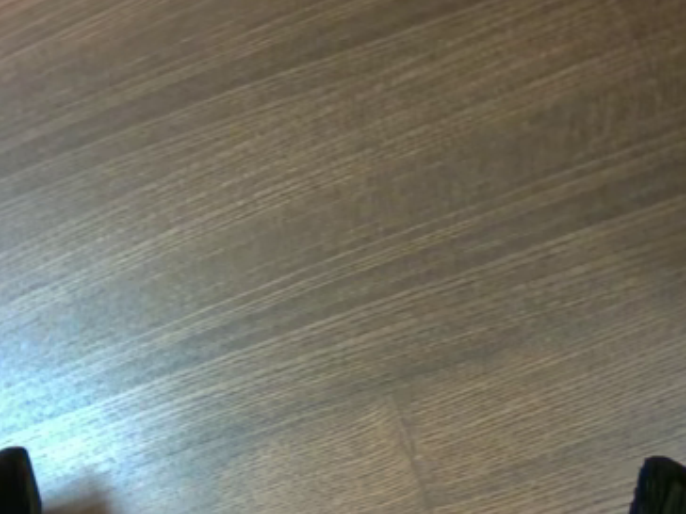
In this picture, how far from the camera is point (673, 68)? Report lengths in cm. That's 28.1 cm.
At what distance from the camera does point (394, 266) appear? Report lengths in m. Maybe 0.294 m.
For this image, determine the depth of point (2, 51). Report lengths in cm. I'd estimate 33.7 cm.
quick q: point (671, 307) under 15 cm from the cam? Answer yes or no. no
